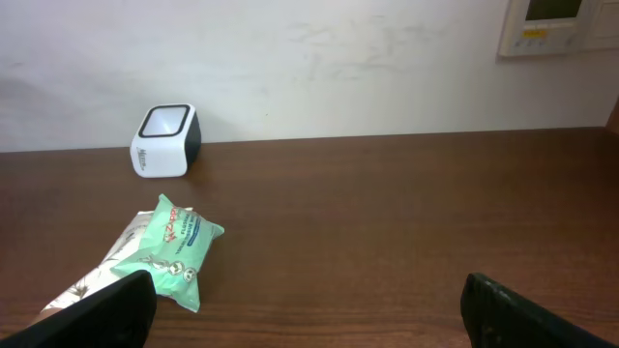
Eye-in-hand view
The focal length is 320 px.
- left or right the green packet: Left.
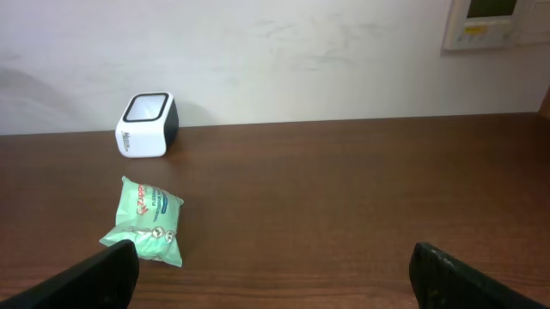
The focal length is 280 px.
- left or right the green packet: Left.
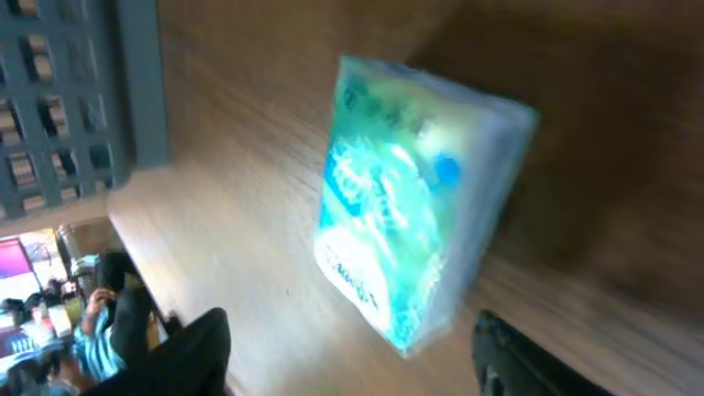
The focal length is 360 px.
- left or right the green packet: Right.
